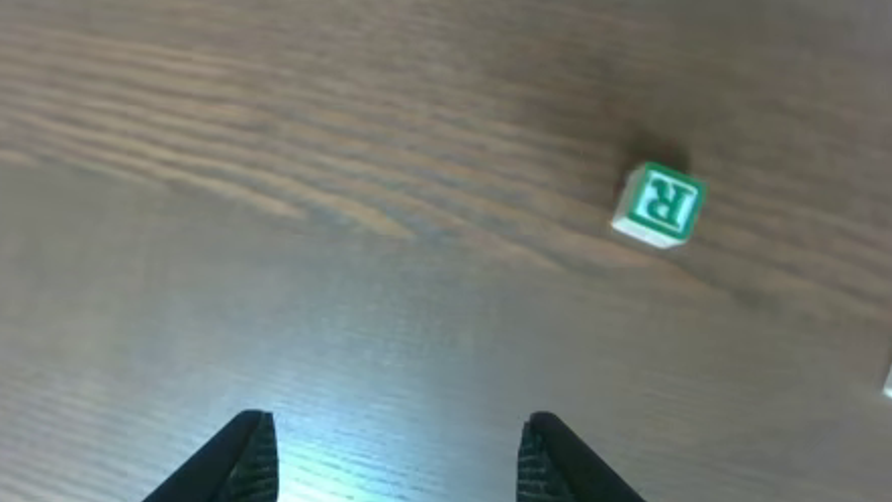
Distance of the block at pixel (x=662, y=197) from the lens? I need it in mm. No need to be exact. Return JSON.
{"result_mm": 304}
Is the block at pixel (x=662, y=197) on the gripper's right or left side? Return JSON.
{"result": "right"}
